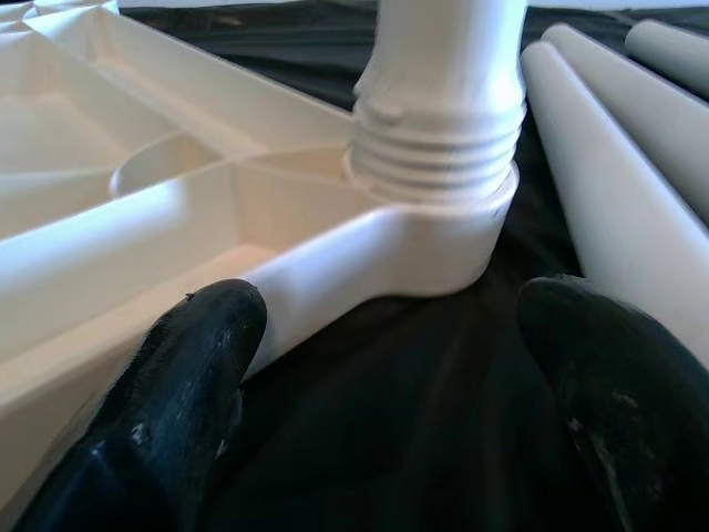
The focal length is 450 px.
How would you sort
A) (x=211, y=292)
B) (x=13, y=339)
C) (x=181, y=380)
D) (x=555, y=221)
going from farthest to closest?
1. (x=555, y=221)
2. (x=13, y=339)
3. (x=211, y=292)
4. (x=181, y=380)

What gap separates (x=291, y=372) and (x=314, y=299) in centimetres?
2.1

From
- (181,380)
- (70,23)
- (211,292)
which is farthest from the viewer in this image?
(70,23)

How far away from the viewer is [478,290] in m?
0.146

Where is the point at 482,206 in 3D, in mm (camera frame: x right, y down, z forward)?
(35, -15, 126)

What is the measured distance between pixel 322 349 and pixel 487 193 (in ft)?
0.214

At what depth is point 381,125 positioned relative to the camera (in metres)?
0.117

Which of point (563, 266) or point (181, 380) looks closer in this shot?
point (181, 380)

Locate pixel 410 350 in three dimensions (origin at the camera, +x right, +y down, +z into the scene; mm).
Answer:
(15, 25, 126)

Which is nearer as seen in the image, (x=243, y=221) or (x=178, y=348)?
(x=178, y=348)

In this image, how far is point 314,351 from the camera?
127 mm

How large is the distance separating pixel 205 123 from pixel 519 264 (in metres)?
0.175

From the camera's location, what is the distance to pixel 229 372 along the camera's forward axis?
0.250 ft

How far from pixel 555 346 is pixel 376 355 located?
0.173 ft

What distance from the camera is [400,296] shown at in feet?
0.471

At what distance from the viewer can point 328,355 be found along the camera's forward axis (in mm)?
126

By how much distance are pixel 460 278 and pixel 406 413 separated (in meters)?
0.051

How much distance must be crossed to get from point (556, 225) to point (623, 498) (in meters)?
0.120

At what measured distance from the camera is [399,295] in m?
0.144

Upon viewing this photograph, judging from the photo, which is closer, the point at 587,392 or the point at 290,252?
the point at 587,392

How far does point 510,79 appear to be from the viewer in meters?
0.113

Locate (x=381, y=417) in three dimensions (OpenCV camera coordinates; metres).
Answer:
(0.006, 0.038, 0.109)

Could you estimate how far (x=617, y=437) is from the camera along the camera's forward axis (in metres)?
0.066
